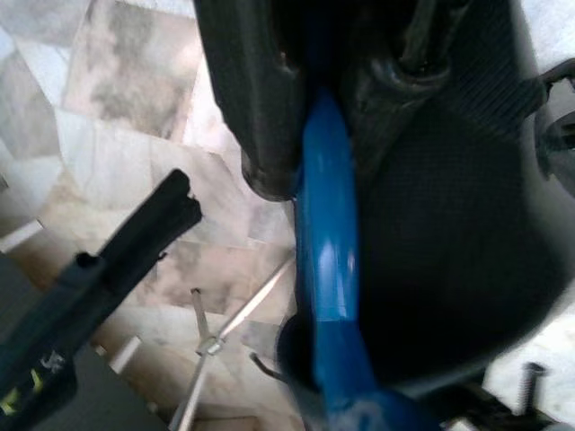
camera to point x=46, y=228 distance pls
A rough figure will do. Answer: 1.27m
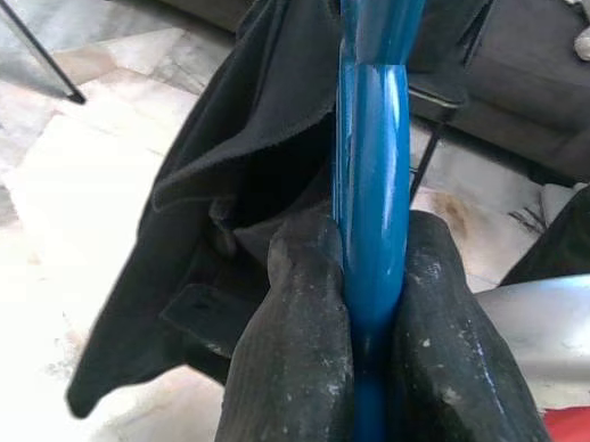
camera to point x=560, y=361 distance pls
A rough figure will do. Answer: 0.29m
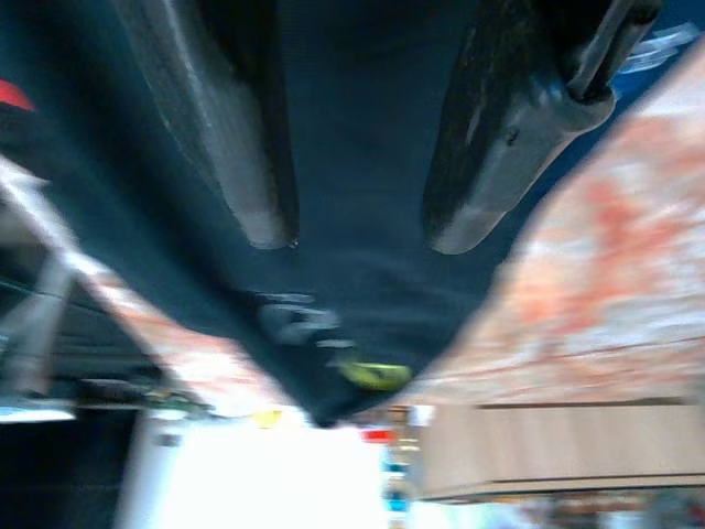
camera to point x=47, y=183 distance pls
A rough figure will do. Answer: 0.21m
